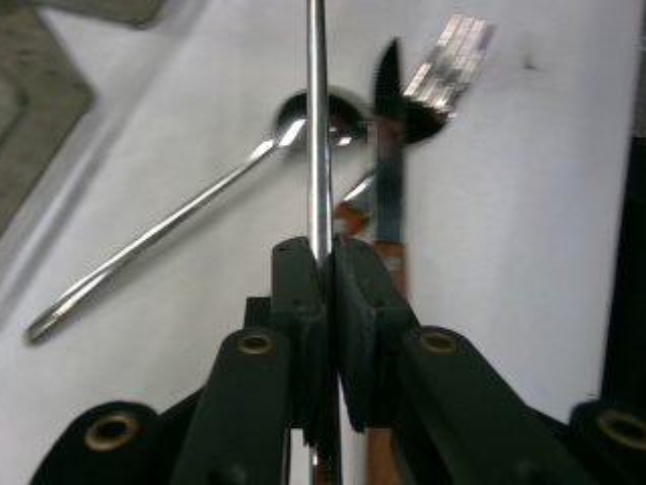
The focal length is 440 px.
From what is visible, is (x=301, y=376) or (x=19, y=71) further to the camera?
(x=19, y=71)

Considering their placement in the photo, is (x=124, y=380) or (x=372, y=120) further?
(x=372, y=120)

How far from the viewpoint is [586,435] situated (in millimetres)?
58

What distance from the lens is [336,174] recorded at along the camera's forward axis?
196 millimetres

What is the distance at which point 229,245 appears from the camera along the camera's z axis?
0.606ft

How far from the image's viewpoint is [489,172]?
0.194 metres

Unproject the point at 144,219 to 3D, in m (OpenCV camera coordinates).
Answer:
(-0.080, -0.010, 0.191)

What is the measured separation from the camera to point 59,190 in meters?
0.197

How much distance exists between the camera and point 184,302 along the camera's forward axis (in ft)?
0.577

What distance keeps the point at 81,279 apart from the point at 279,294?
0.447 feet

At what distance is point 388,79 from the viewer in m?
0.207

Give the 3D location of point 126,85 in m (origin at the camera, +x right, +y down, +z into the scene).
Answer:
(-0.102, -0.082, 0.219)

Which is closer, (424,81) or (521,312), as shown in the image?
(521,312)

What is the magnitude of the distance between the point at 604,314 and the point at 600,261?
0.068ft

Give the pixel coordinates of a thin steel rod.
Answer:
(317, 122)

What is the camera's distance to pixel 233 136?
0.675ft

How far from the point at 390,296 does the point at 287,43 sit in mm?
186

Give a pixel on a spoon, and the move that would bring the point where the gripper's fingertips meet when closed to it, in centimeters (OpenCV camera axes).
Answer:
(190, 211), offset (-5.8, -2.1, 7.6)

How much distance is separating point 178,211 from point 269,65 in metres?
0.090
